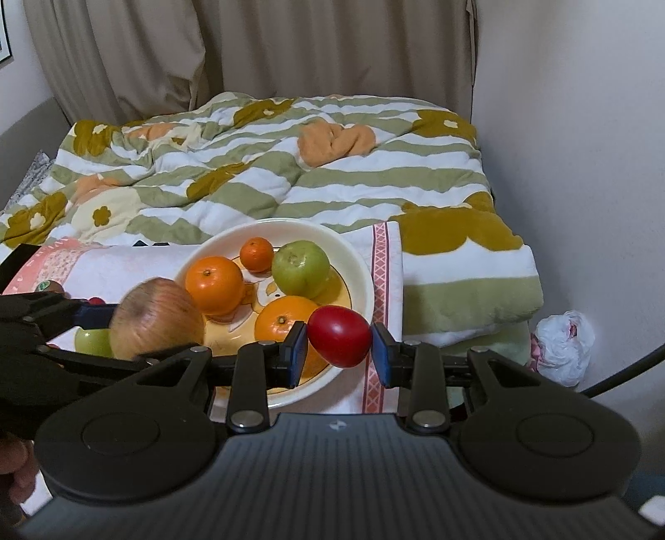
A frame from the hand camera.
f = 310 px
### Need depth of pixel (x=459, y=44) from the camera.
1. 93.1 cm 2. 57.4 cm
1

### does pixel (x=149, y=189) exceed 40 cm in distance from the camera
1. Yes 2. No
1

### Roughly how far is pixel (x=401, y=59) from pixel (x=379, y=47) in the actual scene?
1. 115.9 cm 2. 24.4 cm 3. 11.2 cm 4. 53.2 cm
3

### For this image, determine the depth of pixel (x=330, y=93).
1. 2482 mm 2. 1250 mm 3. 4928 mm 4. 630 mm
2

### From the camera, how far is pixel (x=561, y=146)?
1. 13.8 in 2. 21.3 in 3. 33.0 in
2

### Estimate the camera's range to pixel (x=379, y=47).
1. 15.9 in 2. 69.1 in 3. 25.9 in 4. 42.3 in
4

